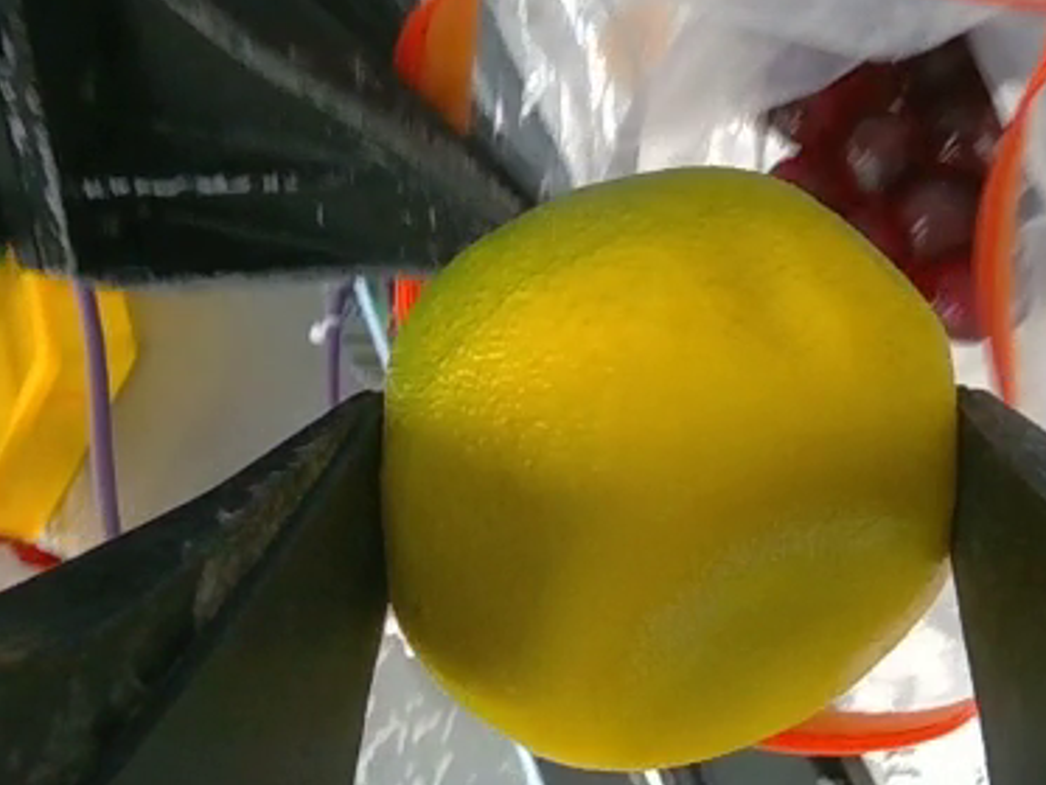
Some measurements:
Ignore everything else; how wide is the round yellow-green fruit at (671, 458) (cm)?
I'd estimate 6.1 cm.
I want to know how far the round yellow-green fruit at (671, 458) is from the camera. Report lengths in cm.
That's 11.9 cm.
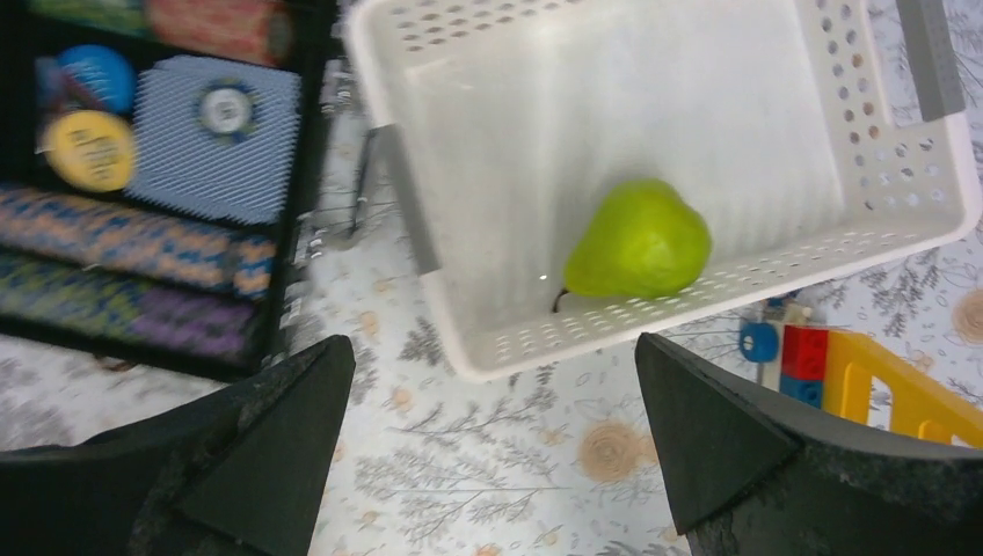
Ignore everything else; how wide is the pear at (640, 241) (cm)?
I'd estimate 7.9 cm.
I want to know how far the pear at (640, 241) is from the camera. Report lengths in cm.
That's 27.9 cm.
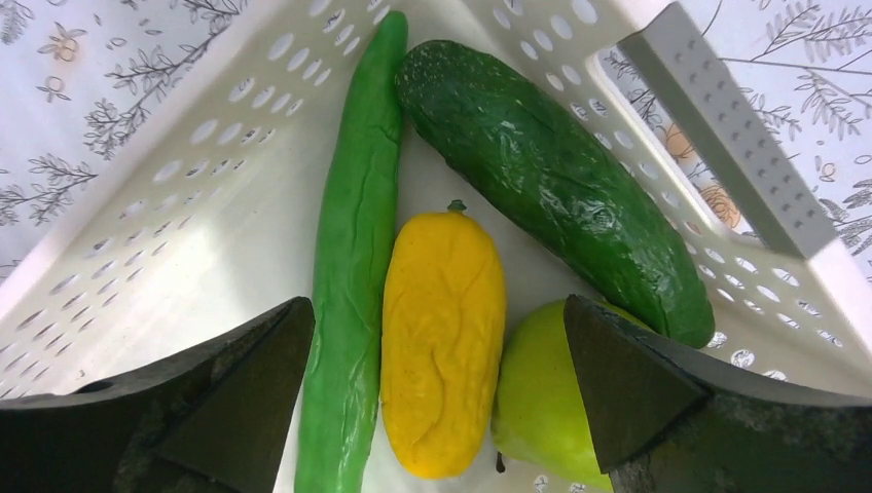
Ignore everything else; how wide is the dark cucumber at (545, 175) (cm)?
I'd estimate 4.0 cm.
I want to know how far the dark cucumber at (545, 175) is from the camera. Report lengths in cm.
That's 15.2 cm.
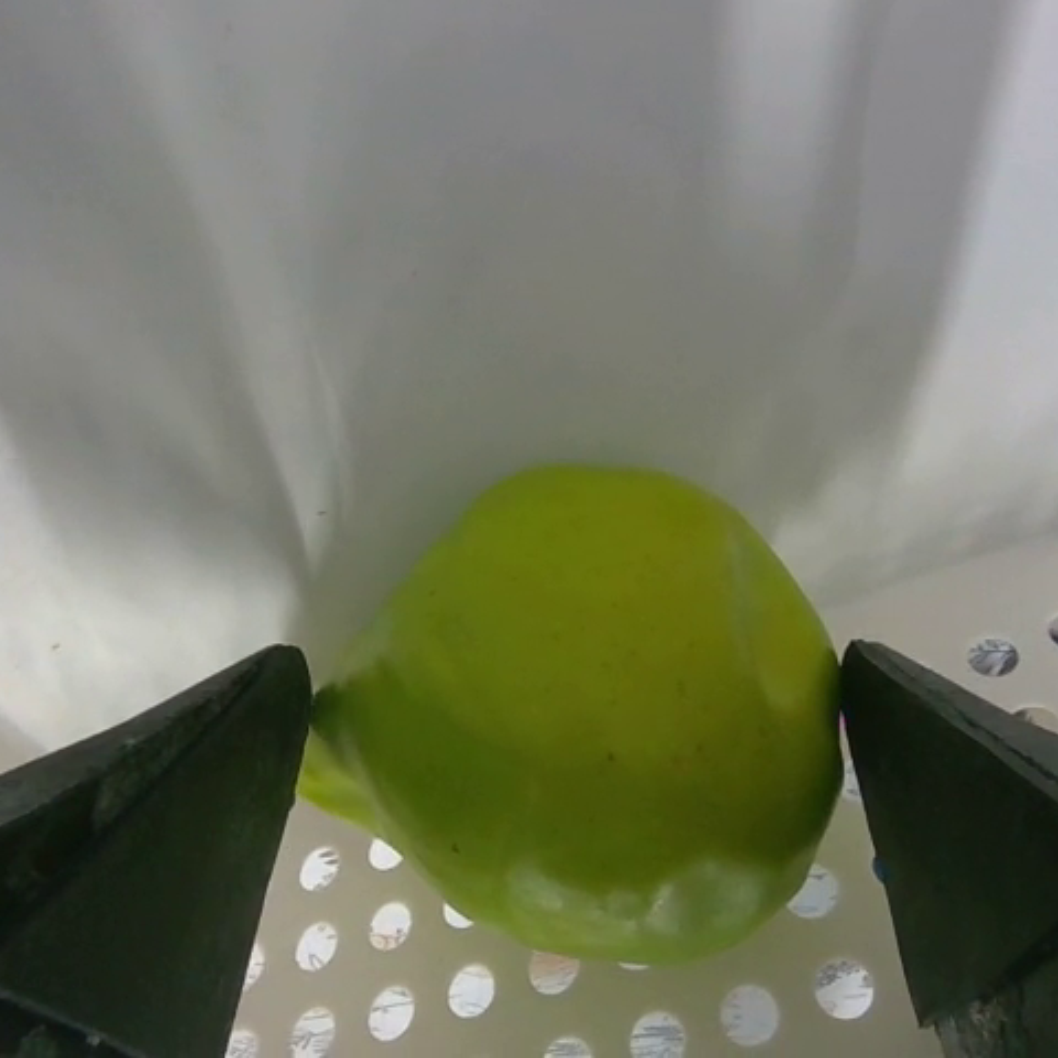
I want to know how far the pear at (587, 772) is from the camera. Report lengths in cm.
That's 11.9 cm.
